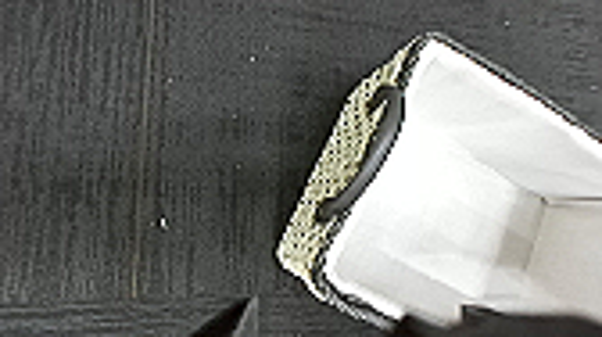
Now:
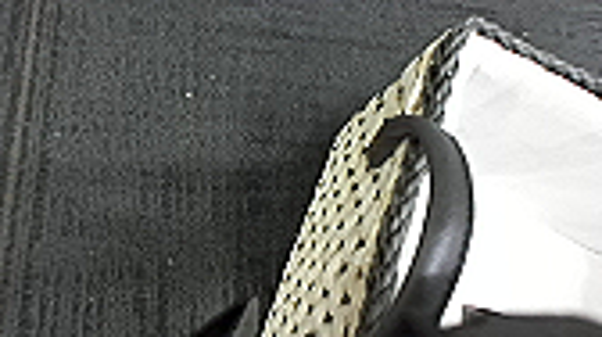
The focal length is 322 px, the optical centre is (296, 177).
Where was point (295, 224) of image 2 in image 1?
[317, 150]
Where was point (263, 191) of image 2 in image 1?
[298, 128]
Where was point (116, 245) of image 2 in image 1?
[207, 154]
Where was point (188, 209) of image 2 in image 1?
[250, 135]
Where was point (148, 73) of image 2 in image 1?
[226, 42]
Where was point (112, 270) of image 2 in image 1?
[205, 168]
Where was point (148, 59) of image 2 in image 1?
[226, 32]
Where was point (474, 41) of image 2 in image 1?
[432, 44]
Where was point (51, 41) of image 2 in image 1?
[164, 17]
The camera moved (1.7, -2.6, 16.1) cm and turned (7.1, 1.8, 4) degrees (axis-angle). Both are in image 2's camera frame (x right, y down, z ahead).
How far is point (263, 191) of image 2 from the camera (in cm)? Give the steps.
In image 1: (298, 128)
Lens distortion: small
With the camera's turn undone = (298, 128) rotated by (-7.1, -1.8, -4) degrees = (286, 169)
Shift in x = 286 - 263 = 23 px
Pixels from centre = 286 - 296 = -10 px
Depth = (focal length * move right - pixels from centre * move ahead) / shift = (322 * 1.7 - (-10) * 16.1) / 23 = (547.4 - (-161)) / 23 = 708.4 / 23 = 30.8 cm
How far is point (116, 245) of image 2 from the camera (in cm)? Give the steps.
In image 1: (207, 154)
Lens distortion: small
With the camera's turn undone = (207, 154) rotated by (-7.1, -1.8, -4) degrees = (196, 201)
Shift in x = 196 - 116 = 80 px
Pixels from centre = 196 - 296 = -100 px
Depth = (focal length * move right - pixels from centre * move ahead) / shift = (322 * 1.7 - (-100) * 16.1) / 80 = (547.4 - (-1610)) / 80 = 2157.4 / 80 = 27.0 cm
